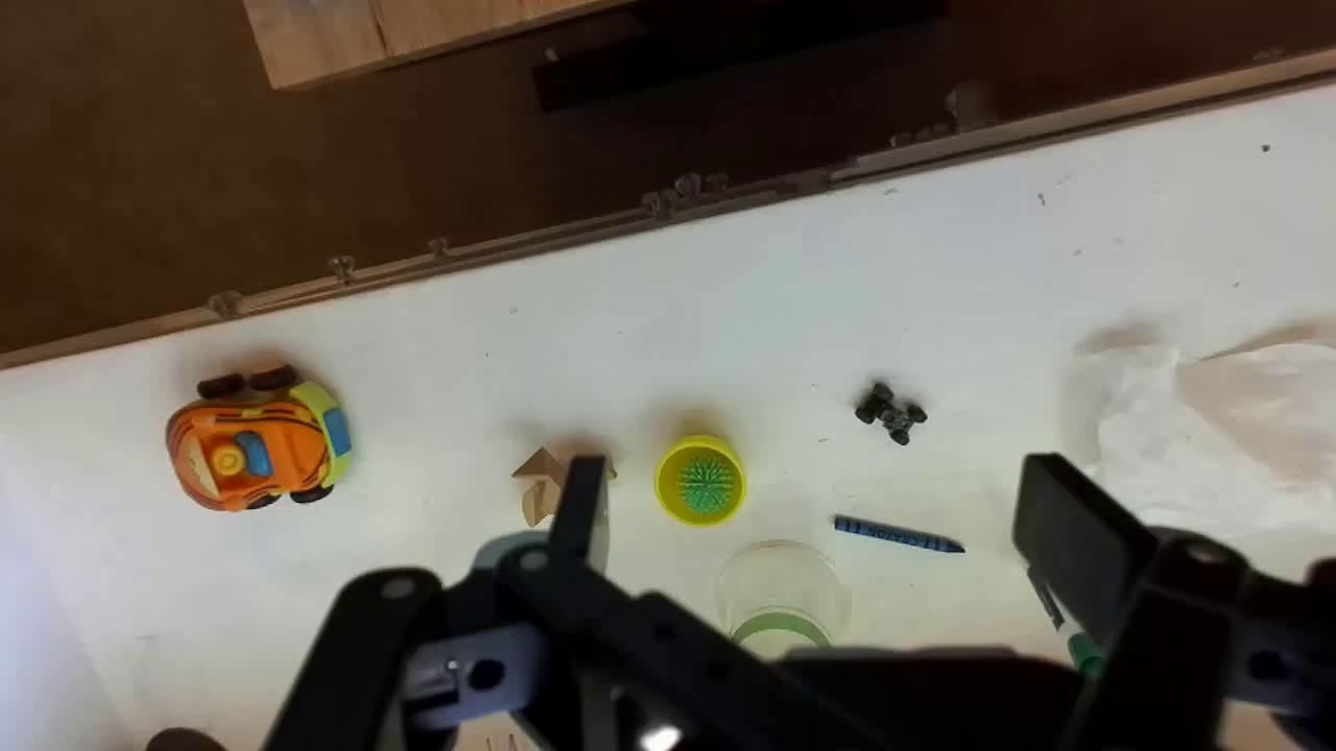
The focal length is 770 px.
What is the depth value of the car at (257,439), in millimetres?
497 mm.
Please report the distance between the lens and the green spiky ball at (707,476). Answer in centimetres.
48.3 cm.
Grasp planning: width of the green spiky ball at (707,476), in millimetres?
34 mm.
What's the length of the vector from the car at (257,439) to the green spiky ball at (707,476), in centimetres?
29.2 cm.
